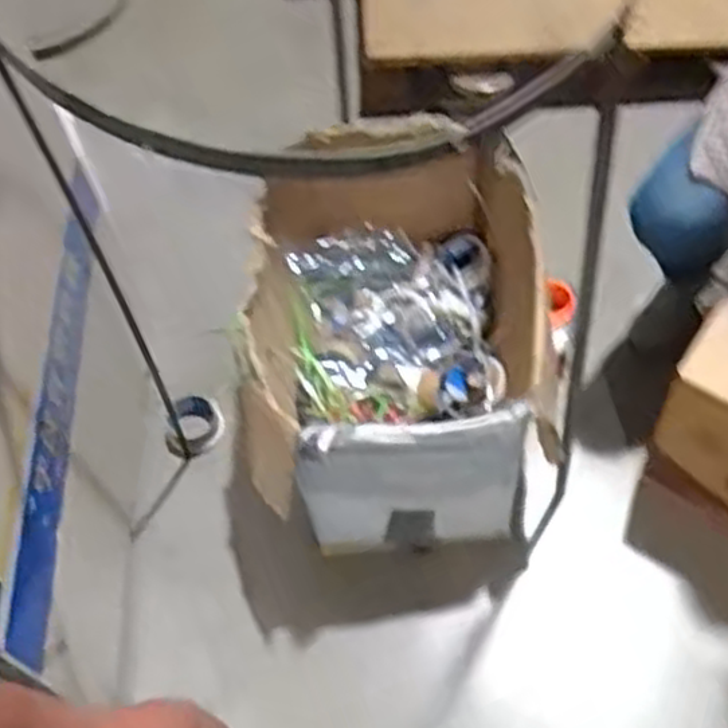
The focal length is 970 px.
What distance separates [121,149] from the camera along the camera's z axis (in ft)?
3.979

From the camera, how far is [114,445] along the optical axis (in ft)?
4.973

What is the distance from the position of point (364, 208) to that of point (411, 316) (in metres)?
0.198

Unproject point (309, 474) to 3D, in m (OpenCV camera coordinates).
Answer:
(-0.067, 0.139, 1.213)

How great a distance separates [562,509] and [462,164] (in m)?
0.554

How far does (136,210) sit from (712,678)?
106.5 centimetres

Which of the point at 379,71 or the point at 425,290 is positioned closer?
the point at 425,290

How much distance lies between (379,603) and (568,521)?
0.312 metres

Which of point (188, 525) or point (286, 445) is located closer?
point (286, 445)

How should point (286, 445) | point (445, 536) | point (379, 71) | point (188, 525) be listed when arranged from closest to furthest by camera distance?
point (286, 445), point (445, 536), point (188, 525), point (379, 71)

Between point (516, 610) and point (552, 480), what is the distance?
21.3 centimetres

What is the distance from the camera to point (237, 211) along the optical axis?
1.349 meters

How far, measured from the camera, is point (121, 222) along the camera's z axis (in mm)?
1371

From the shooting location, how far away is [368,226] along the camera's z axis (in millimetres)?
1529

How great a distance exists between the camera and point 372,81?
1898 mm

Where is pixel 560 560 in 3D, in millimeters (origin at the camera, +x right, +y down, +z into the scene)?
(303, 303, 1464)

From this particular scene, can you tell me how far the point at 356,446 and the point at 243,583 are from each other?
0.435 metres

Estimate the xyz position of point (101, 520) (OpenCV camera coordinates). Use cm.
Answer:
(-40.0, 24.0, 150.9)

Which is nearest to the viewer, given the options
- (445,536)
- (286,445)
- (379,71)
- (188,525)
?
(286,445)

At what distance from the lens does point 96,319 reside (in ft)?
4.815

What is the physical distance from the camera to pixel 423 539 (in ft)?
4.520

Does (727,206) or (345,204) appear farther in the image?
(345,204)

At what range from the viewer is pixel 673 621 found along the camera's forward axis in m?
1.418
